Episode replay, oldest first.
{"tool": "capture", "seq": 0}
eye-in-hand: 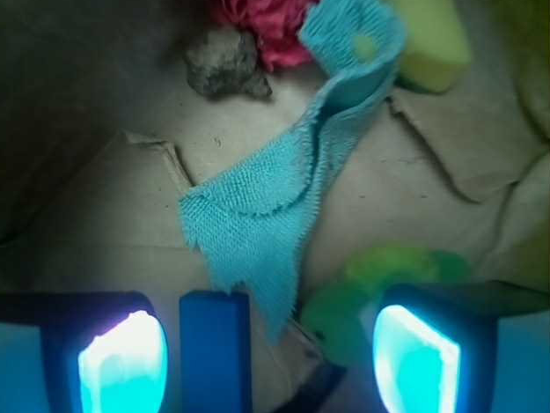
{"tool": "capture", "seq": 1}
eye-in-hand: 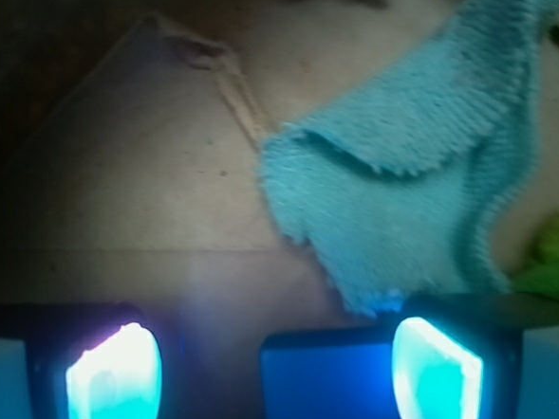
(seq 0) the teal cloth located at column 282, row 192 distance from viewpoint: 15.5 centimetres
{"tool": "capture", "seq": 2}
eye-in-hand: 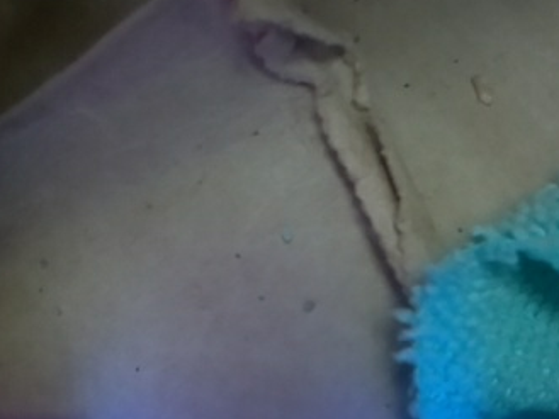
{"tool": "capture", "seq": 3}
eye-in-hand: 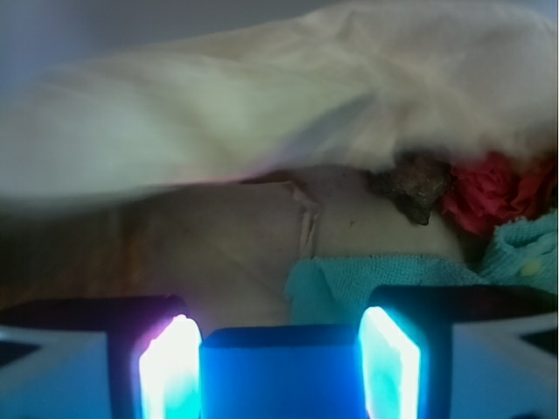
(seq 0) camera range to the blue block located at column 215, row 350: 15.3 centimetres
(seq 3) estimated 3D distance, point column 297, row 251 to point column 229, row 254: 4.5 centimetres
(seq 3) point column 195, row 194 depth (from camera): 19.6 centimetres
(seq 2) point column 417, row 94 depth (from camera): 10.2 centimetres
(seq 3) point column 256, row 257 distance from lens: 19.0 centimetres
